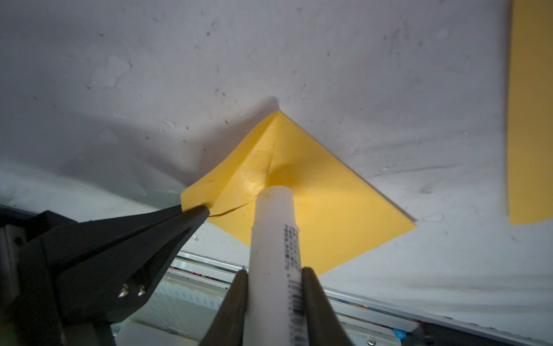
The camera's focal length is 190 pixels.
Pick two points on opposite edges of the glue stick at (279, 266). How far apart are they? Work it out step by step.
Actual size ≈ 2.3 cm
Opposite edges: (249, 266), (301, 266)
Size in the image = 301 − 249 = 52 px
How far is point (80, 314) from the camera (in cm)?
9.0
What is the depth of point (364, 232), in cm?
13.7
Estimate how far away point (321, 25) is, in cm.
8.0
